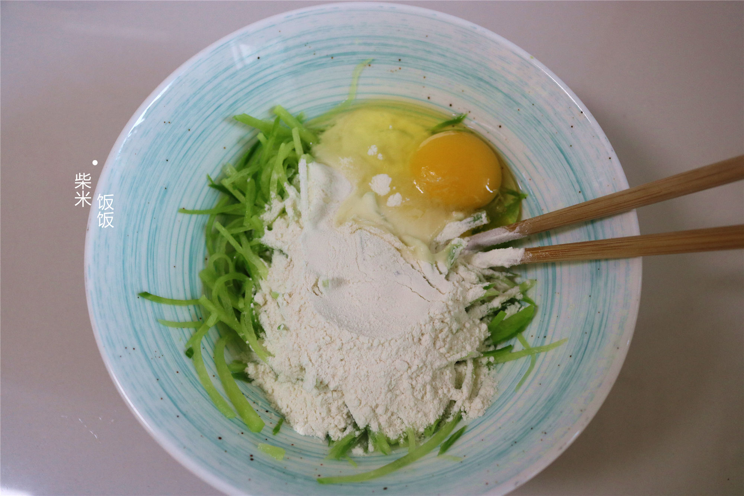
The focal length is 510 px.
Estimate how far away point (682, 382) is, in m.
0.241
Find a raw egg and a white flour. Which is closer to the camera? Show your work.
Raw egg: pixel (456, 170), depth: about 21.4 cm
White flour: pixel (363, 324), depth: about 18.3 cm
Compare the depths: 18.3 < 21.4
Closer to the camera: white flour
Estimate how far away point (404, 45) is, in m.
0.209
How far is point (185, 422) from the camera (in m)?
0.181
